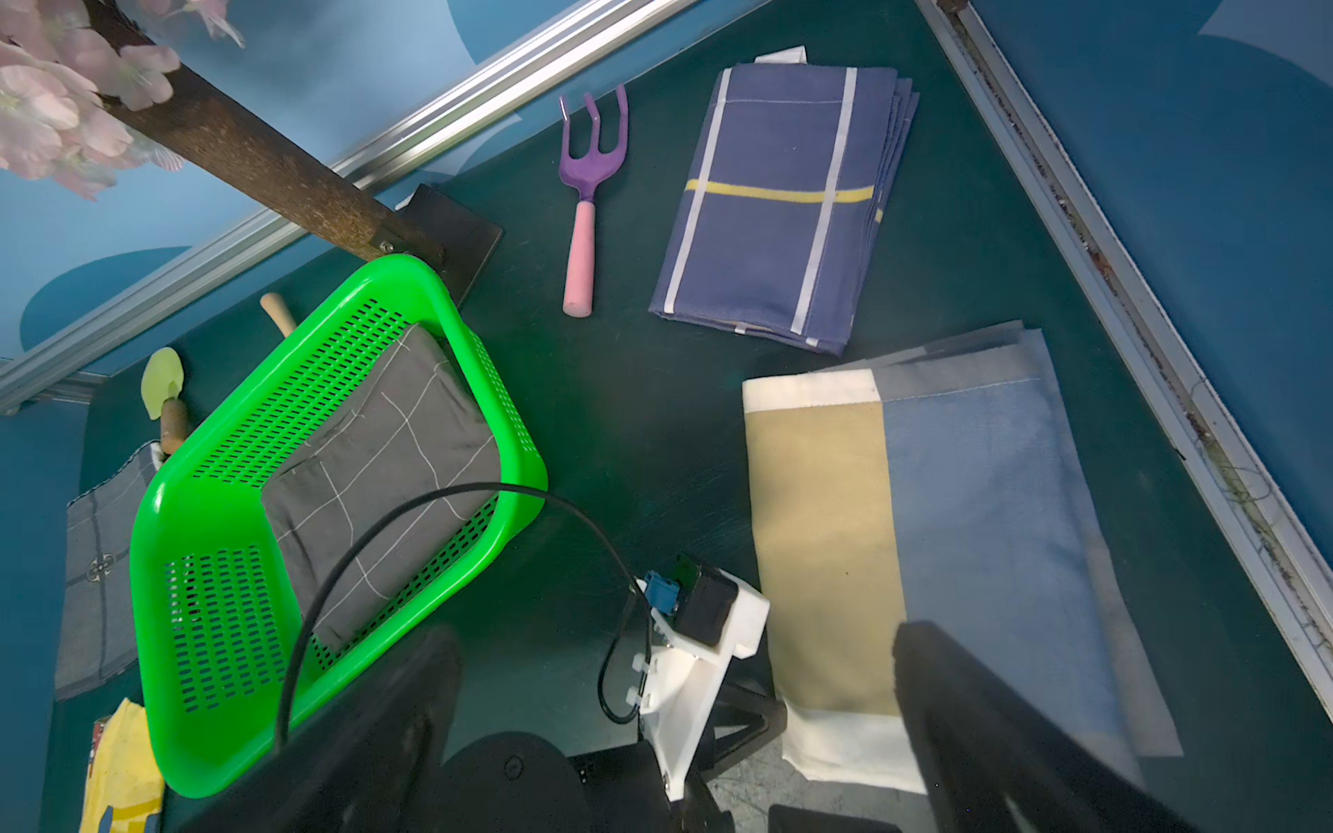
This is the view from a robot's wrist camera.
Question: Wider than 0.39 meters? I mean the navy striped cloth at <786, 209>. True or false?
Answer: false

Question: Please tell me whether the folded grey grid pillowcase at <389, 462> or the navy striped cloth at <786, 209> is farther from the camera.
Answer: the folded grey grid pillowcase

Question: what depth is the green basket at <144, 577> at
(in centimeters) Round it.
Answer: 41 centimeters

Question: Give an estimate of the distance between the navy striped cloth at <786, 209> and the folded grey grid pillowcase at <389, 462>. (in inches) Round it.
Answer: 16 inches

